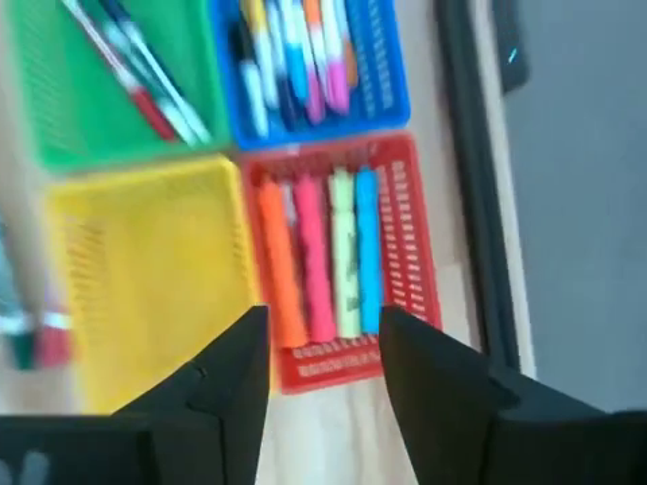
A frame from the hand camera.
With pixel <250, 152> as zero, what's the depth of pixel <275, 326> (metres)? No need to be exact.
=> 0.05
More than 0.2 meters between the camera and pixel <469, 132>? (yes/no)
=> Yes
Check: pixel <22, 152> nearer than 0.1 meters to camera? (yes/no)
=> No
which one closer to camera, pixel <167, 438> or pixel <538, 156>?
=> pixel <167, 438>
In this picture, how far from the camera is pixel <515, 100> (metres)? No need to be exact.
=> 1.30
what's the real distance pixel <22, 152> to pixel <167, 438>
Report lengths in metres. No need to be exact.
=> 0.32
Find the real distance, not the image one, between pixel <469, 132> and pixel <538, 156>. Report lengths in metres. No need to be exact.
=> 1.12
